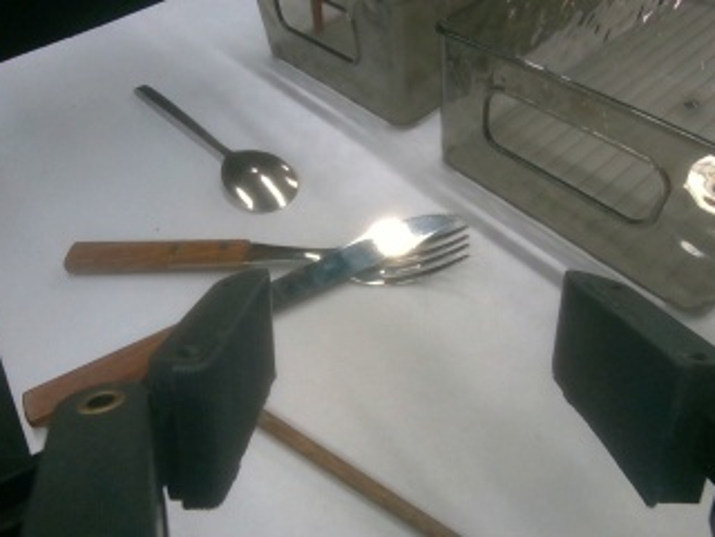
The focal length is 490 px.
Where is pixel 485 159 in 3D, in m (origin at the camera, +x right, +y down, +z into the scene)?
(0.063, -0.053, 0.238)

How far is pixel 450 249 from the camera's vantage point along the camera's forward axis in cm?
23.2

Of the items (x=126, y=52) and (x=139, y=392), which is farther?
(x=126, y=52)

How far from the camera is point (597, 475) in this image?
6.46 inches

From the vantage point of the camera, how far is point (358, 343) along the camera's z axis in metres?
0.208

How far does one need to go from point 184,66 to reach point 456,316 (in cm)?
29.5

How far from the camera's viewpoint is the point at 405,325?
21.0 centimetres

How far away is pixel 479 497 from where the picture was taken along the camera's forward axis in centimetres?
16.5

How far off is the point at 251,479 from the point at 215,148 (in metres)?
0.202

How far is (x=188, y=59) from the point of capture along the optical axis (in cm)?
37.7

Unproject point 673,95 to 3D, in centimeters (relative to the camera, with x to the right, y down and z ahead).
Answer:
(18.6, -10.2, 27.9)

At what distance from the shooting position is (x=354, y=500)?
170mm

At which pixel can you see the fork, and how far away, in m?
(416, 267), 0.227 m

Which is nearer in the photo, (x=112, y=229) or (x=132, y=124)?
(x=112, y=229)

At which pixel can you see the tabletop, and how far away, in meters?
(41, 144), 0.330 meters

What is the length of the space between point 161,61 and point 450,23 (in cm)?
25.8

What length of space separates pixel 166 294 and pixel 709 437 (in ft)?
0.729

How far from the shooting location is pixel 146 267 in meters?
0.243

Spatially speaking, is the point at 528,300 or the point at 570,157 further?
the point at 570,157
